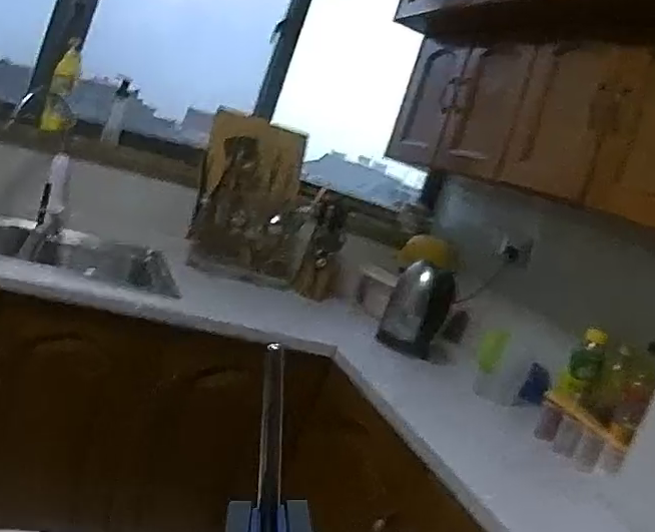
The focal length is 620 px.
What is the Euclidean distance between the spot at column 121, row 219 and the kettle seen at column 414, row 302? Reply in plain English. Around 0.82 m, point to point.
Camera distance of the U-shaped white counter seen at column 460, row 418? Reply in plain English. I'd estimate 1.13 m.
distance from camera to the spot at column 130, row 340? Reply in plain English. 1.19 m from the camera.
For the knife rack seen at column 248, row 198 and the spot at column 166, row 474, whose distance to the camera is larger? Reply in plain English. Farther: the knife rack seen at column 248, row 198
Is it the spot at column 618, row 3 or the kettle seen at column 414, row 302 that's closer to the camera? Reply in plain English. Should be the spot at column 618, row 3.
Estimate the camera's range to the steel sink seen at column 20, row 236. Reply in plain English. 1.40 m, roughly.
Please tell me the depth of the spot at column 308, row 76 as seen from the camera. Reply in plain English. Around 1.95 m.
